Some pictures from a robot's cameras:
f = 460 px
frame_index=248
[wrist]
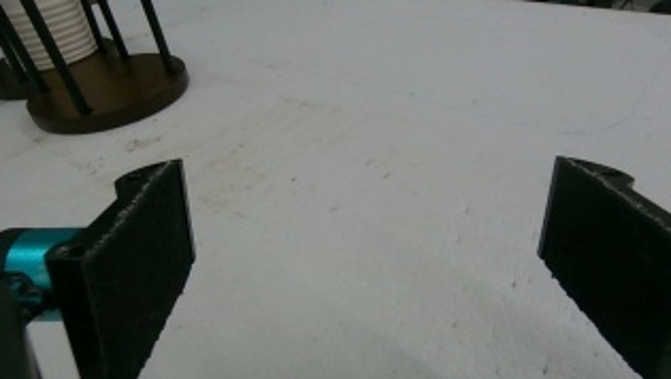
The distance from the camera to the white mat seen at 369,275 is 0.170 metres.
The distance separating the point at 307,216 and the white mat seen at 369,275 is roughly 0.045 metres.
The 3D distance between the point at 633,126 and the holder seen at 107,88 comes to 0.317 metres.
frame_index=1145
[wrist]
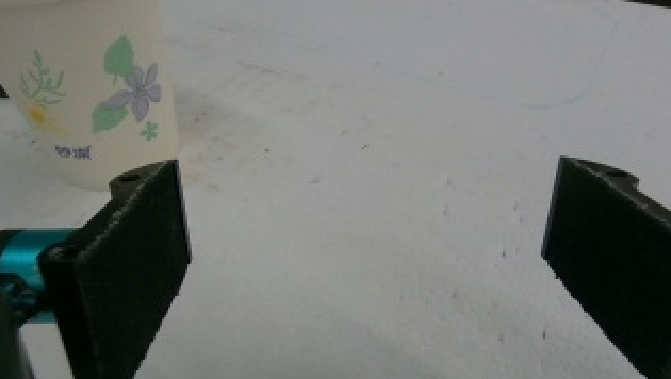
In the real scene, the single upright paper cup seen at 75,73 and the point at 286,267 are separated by 0.096 metres, point to point.
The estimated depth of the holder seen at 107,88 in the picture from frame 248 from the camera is 0.316 metres.
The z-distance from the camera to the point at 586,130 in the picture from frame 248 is 0.235 metres.
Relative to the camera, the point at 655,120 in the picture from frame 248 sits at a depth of 0.236 metres.
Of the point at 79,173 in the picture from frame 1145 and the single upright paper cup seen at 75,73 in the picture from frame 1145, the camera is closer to the single upright paper cup seen at 75,73 in the picture from frame 1145.
